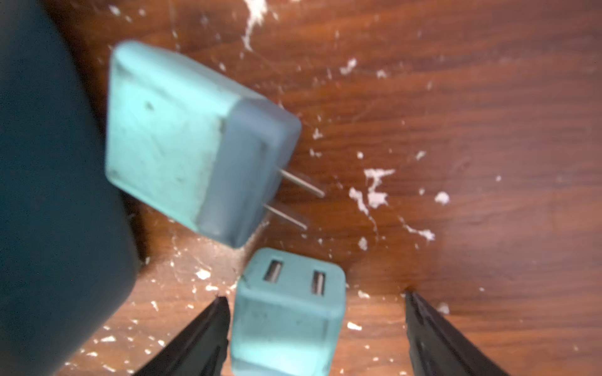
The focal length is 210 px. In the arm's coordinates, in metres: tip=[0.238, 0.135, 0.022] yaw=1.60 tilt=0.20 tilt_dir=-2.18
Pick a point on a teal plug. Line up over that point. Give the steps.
Teal plug: pixel (289, 306)
Going straight down, the gripper lands at: (316, 311)
Error right in the picture ≈ -0.008 m
Error up in the picture ≈ 0.018 m
Picture right, in the arm's axes = (cos(yaw), sin(yaw)) = (cos(1.60), sin(1.60)) = (-0.029, 1.000)
Picture up, in the arm's axes = (-sin(yaw), cos(yaw)) = (-1.000, -0.029)
Move = error right * picture right + error up * picture up = -0.008 * (-0.029, 1.000) + 0.018 * (-1.000, -0.029) = (-0.018, -0.009) m
New position = tip + move = (0.238, 0.135) + (-0.018, -0.009) = (0.220, 0.126) m
Distance to move = sqrt((-0.018)^2 + (-0.009)^2) = 0.02012 m
Already lined up (within 0.02 m)? 0.02012 >= 0.02, so no
